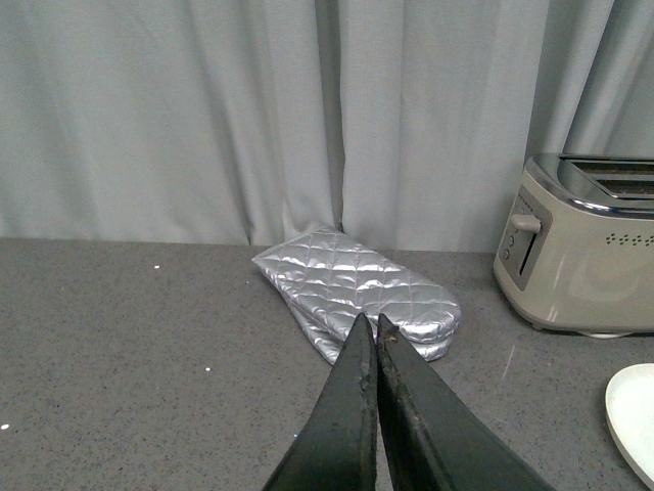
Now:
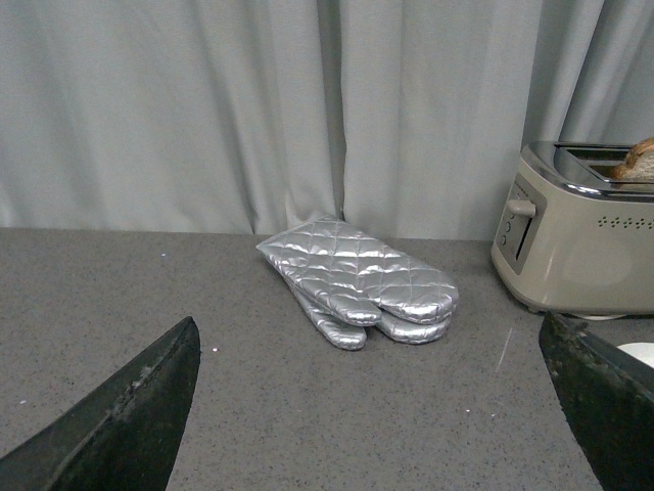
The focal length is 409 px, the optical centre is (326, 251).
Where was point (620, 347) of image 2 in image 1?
[627, 369]
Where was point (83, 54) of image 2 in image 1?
[74, 61]
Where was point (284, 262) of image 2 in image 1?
[280, 276]
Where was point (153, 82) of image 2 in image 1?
[146, 90]
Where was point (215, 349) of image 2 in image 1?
[208, 368]
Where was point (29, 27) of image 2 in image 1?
[17, 32]
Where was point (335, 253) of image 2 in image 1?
[333, 266]
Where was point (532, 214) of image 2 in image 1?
[537, 229]
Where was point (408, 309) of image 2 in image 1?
[408, 327]
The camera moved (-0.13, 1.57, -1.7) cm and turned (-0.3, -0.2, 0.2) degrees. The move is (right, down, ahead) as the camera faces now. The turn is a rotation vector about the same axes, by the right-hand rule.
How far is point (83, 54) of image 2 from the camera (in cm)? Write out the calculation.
In image 1: (74, 61)
Lens distortion: small
Corrected for the turn = (74, 61) rotated by (0.3, 0.2, -0.2) degrees = (75, 60)
Parallax in x = 75 - 83 = -8 px, too small to triangulate
Depth by eye ≈ 54.2 cm
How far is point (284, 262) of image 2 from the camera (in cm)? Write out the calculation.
In image 1: (280, 276)
Lens distortion: small
Corrected for the turn = (280, 276) rotated by (0.3, 0.2, -0.2) degrees = (282, 274)
Parallax in y = 274 - 262 = 12 px
Pixels from centre = 274 - 251 = 23 px
Depth = (focal length · move down - pixels from centre · move ahead) / parallax = (409 · 1.57 - 23 · (-1.7)) / 12 = (642.13 - (-39.1)) / 12 = 681.23 / 12 = 56.8 cm
